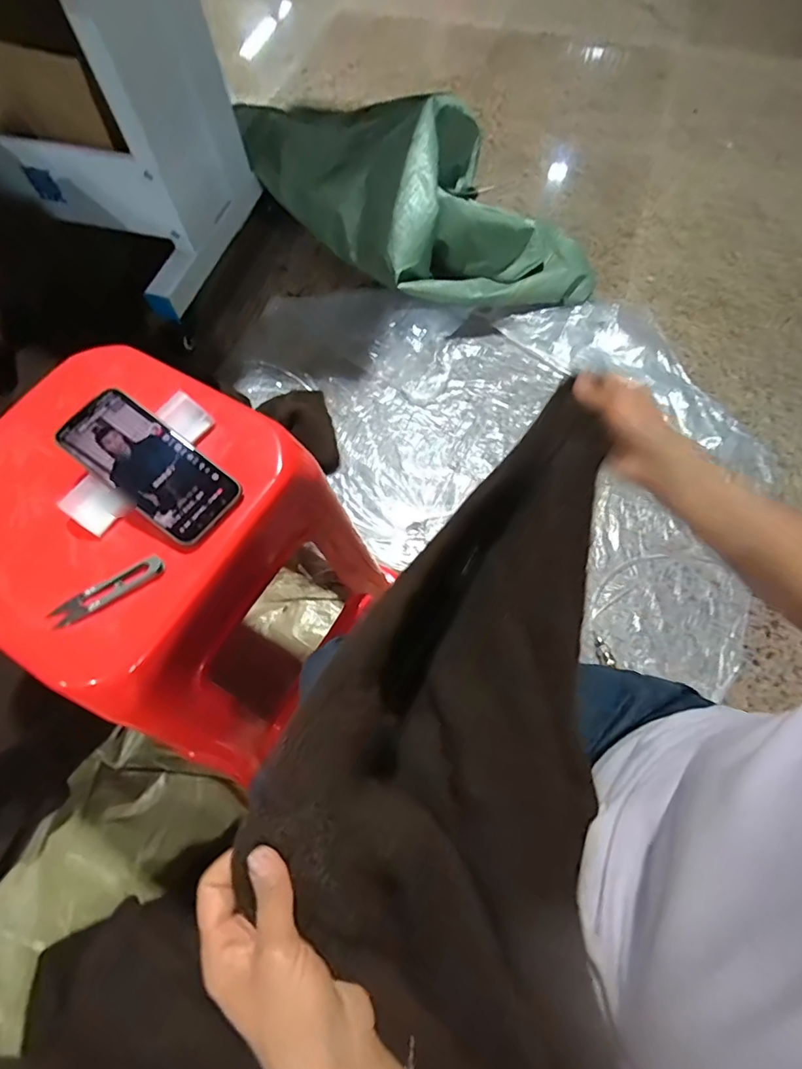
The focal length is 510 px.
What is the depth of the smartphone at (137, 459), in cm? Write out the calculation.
Edge pixels: (60, 501), (237, 501)
True size parallel to the image plane ≈ 16.0 cm
Apparent size = 237 - 60 = 177 px
Depth = focal length * true size / apparent size = 510 * 16.0 / 177 = 46.1 cm
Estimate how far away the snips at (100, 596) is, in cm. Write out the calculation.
Edge pixels: (54, 620), (164, 563)
True size parallel to the image plane ≈ 10.6 cm
Apparent size = sqrt((164 - 54)^2 + (620 - 563)^2) = 124 px
Depth = focal length * true size / apparent size = 510 * 10.6 / 124 = 43.6 cm
